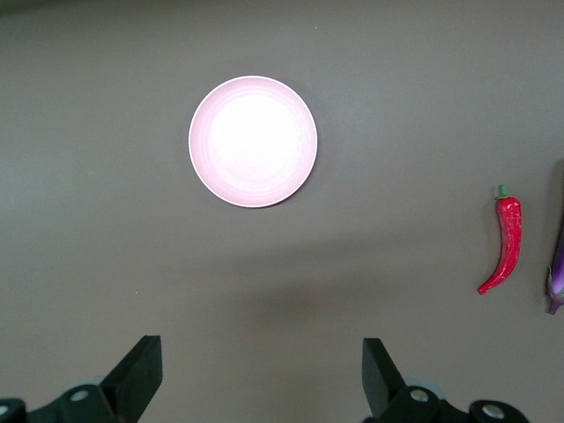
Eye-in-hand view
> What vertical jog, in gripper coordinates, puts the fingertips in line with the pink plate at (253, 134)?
Go 6 in up.
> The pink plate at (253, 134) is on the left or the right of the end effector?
Left.
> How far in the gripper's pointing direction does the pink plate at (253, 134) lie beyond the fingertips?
Estimated 15 in.
